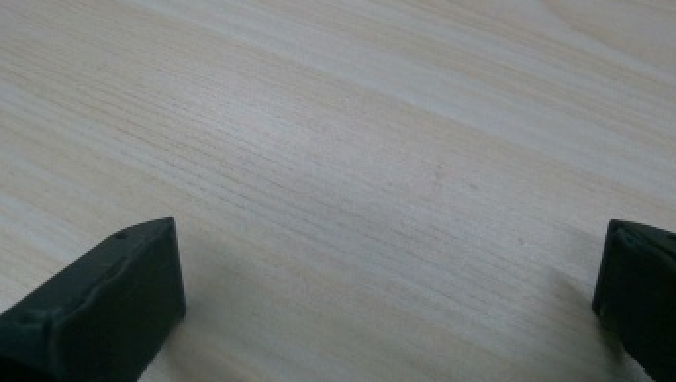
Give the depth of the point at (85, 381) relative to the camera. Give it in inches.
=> Approximately 2.3 inches.
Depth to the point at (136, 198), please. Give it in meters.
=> Close to 0.114 meters.
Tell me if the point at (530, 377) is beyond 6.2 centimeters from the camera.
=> yes
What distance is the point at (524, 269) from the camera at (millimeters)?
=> About 102 millimeters from the camera.
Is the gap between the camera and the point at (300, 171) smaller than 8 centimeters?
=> no
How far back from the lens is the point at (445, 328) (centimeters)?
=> 9.6 centimeters from the camera.
